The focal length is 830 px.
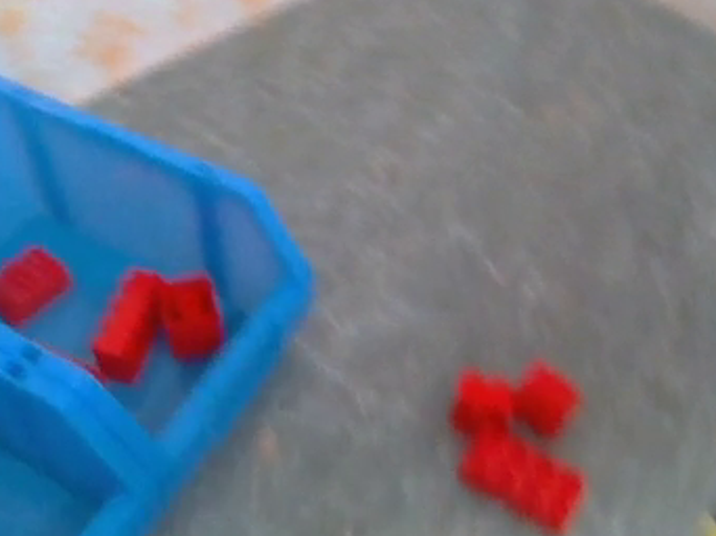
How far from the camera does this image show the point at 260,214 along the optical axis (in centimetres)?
45.5

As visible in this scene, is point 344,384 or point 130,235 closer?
point 344,384

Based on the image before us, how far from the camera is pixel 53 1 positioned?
61.3 centimetres

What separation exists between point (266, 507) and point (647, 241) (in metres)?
0.325

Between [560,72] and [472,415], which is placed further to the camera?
[560,72]

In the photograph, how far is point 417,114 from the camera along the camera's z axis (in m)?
0.670

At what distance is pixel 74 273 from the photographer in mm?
550

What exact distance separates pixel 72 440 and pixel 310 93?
0.386 m

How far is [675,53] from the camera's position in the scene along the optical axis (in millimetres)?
730

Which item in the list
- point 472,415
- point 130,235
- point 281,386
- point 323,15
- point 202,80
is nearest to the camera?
point 472,415

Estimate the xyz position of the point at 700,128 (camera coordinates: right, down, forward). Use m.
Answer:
(0.274, -0.111, 0.665)

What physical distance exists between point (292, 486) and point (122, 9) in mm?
412

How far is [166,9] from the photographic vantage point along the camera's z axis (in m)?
0.686

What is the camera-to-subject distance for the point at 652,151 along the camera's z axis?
64.5 centimetres

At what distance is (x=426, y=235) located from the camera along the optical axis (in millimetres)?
584

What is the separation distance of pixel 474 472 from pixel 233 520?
13.4cm

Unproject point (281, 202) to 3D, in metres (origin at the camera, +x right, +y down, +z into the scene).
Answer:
(-0.056, -0.048, 0.603)

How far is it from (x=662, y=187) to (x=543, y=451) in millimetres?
251

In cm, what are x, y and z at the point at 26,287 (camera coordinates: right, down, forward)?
(-21.1, 1.3, 51.9)

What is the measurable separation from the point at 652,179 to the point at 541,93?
122 millimetres

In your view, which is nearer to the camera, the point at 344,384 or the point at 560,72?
the point at 344,384

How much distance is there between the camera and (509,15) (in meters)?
0.761

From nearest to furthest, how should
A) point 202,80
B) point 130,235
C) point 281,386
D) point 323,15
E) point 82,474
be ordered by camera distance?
point 82,474, point 281,386, point 130,235, point 202,80, point 323,15
